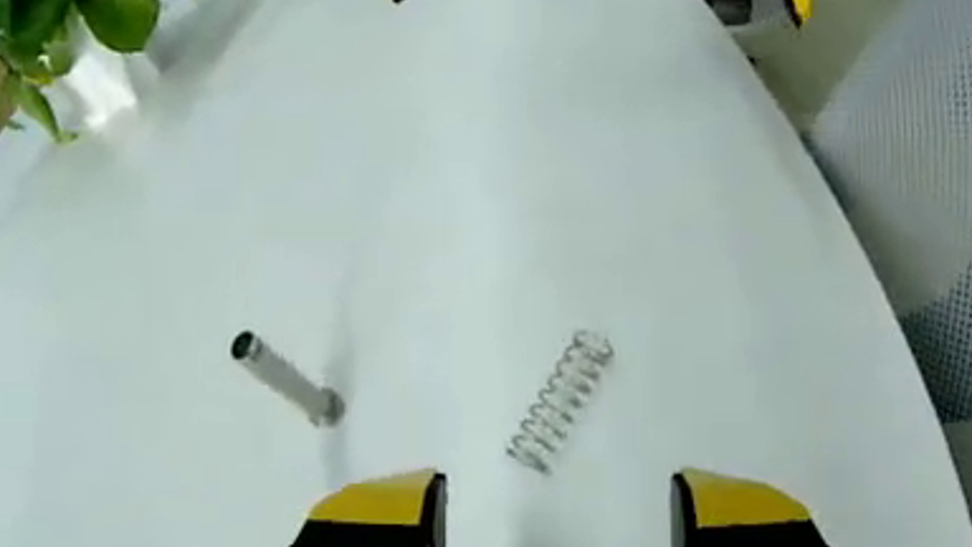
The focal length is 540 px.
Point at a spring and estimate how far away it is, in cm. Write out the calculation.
Position in the image: (563, 398)
Edge pixels: (523, 466), (599, 334)
Size in pixels = sqrt((599 - 523)**2 + (466 - 334)**2) = 152 px
True size ~ 5.6 cm
Distance from the camera = focal length * true size / size in pixels = 540 * 5.6 / 152 = 19.9 cm
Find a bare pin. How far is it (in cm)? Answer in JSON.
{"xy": [289, 378], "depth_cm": 16.9}
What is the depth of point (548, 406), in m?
0.187
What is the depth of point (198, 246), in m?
0.271
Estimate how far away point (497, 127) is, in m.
0.284
